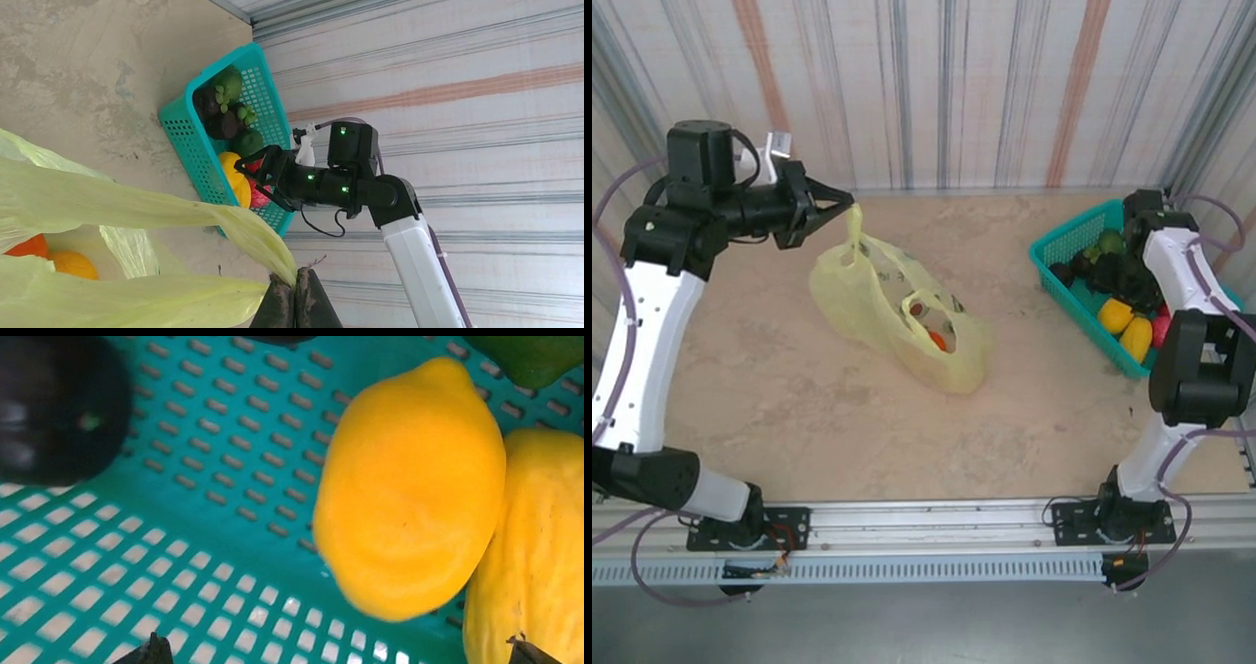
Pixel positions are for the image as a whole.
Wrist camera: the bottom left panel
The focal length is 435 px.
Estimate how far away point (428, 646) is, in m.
0.196
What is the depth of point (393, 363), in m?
0.169
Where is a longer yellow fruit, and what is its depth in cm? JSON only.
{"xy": [560, 576], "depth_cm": 13.4}
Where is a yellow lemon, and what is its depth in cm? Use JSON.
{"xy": [411, 488], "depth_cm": 12.2}
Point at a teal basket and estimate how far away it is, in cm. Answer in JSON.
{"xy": [241, 608], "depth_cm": 16.8}
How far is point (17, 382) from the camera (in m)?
0.133
